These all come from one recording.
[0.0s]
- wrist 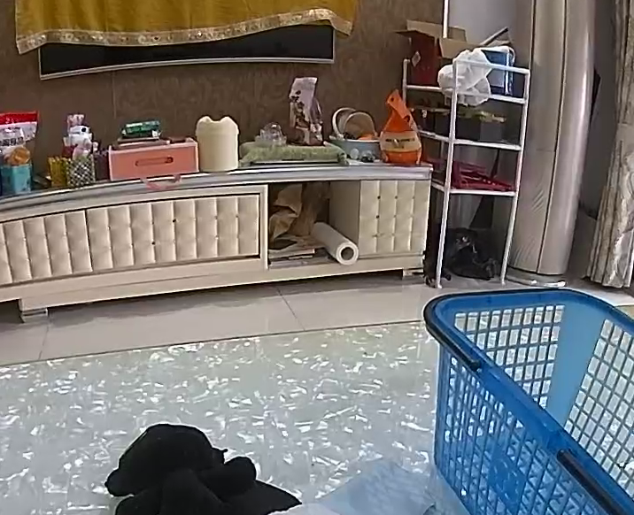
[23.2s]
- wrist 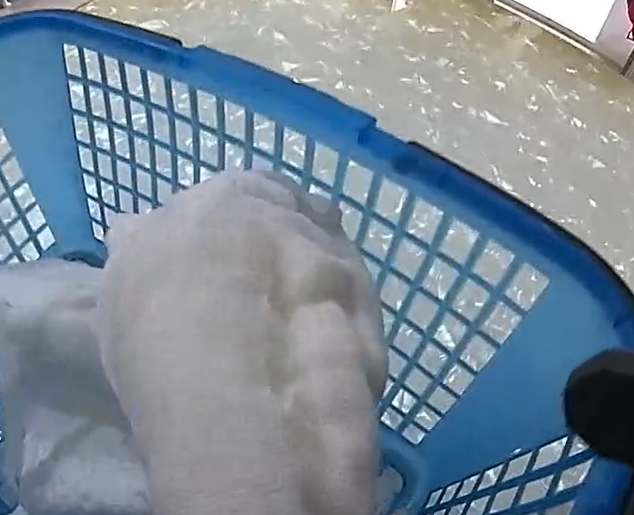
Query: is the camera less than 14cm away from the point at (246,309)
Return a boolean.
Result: true
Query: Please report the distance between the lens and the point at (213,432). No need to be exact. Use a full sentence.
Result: The point at (213,432) lies at roughly 8cm from the camera.
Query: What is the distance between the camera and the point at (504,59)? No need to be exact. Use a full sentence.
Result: Seen from the camera, the point at (504,59) lies at a depth of 44cm.
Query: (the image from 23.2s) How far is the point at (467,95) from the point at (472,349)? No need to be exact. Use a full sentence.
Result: The actual distance between the point at (467,95) and the point at (472,349) is close to 28cm.
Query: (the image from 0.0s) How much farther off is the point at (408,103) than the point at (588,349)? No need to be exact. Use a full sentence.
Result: The depth of the point at (408,103) exceeds that of the point at (588,349) by 161cm.
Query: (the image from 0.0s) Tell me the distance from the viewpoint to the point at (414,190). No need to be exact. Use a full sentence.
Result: The point at (414,190) appears at a camera distance of 187cm.
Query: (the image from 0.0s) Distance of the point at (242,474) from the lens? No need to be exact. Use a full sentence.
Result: The camera is separated from the point at (242,474) by 34cm.
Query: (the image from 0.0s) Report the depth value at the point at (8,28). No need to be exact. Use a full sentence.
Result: The z-distance from the camera to the point at (8,28) is 155cm.
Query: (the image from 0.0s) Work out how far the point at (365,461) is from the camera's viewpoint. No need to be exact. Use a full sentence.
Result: The point at (365,461) has a depth from the camera of 41cm.
